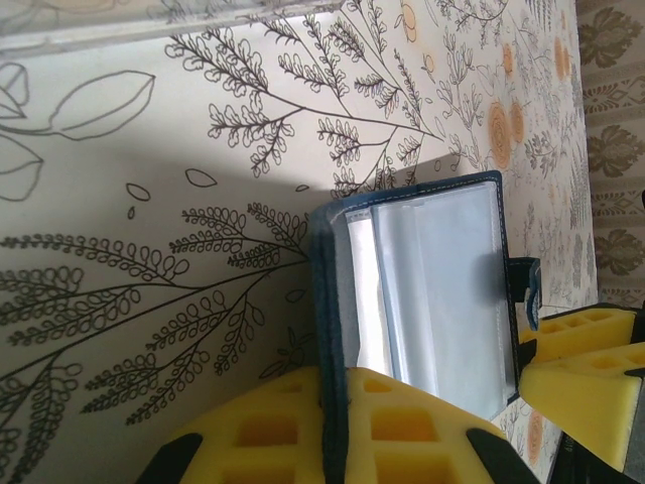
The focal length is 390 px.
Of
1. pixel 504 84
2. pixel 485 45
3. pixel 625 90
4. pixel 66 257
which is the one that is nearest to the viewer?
pixel 66 257

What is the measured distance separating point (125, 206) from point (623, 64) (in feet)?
2.018

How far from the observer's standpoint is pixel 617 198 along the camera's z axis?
0.523 meters

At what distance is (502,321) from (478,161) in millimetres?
84

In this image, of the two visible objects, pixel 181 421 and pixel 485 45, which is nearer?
pixel 181 421

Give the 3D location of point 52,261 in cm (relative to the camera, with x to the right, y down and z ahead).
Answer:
(-4.2, 0.3, 6.0)

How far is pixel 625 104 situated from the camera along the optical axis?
0.490 meters

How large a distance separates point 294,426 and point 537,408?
0.135 meters

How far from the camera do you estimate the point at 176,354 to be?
7.5 cm

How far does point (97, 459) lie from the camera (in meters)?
0.064

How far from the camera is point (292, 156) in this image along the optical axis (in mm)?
99

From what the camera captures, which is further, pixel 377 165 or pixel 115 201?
pixel 377 165

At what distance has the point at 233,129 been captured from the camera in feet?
0.282

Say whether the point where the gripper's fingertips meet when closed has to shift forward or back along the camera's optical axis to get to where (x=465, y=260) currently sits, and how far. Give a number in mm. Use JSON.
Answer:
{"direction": "forward", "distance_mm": 43}

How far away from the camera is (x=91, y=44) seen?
0.212 feet

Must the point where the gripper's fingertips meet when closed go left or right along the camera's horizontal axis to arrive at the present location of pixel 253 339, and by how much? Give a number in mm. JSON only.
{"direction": "left", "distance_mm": 18}

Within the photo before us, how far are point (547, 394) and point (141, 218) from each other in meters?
0.162

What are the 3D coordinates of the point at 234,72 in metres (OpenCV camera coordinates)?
(-0.020, -0.038, 0.086)

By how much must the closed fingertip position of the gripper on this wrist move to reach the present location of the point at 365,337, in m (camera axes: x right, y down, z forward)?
(0.009, -0.008, 0.016)

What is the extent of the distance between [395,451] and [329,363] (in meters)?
0.018

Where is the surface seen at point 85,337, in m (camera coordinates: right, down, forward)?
(-0.039, 0.015, 0.063)

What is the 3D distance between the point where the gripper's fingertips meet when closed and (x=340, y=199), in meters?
0.047

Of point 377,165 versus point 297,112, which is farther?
point 377,165

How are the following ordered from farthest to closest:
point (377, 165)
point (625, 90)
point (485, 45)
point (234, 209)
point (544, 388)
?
point (625, 90), point (485, 45), point (544, 388), point (377, 165), point (234, 209)

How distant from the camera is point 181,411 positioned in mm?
75

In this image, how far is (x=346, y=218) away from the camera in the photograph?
4.12 inches

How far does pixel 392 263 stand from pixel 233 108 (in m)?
0.061
